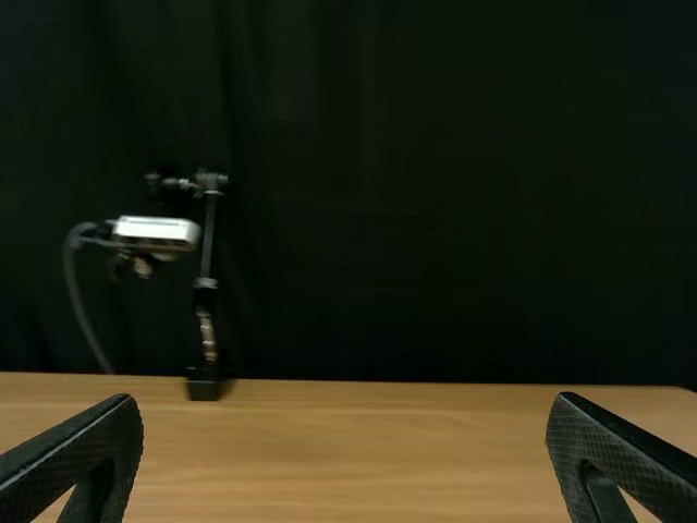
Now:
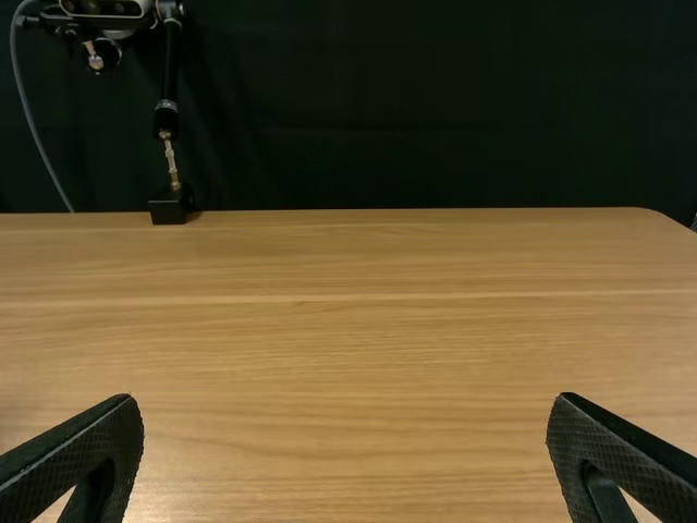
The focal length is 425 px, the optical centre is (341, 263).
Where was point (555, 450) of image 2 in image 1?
on the gripper
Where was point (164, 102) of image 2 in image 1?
[204, 281]
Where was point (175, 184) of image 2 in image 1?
[211, 355]
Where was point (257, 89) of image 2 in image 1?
[292, 250]
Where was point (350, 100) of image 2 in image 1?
[383, 263]
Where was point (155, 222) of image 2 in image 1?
[189, 397]
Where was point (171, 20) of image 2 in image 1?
[214, 192]
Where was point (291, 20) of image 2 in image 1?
[328, 192]
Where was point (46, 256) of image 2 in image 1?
hidden
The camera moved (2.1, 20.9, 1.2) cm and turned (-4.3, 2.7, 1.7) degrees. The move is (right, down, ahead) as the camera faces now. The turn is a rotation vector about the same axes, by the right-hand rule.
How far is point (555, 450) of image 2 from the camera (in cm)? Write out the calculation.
Same point in image 1: it moves with the camera, so can't triangulate
Depth ≈ 9.1 cm
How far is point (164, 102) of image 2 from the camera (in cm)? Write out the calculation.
Same point in image 1: (204, 281)
Lens distortion: small
Without the rotation = (204, 281) rotated by (4.3, -2.7, -1.7) degrees = (182, 254)
Shift in y = 254 - 102 = 152 px
Pixels from centre = 254 - 263 = -9 px
Depth = (focal length * move down - pixels from centre * move ahead) / shift = (425 * 20.9 - (-9) * 1.2) / 152 = (8882.5 - (-10.8)) / 152 = 8893.3 / 152 = 58.5 cm
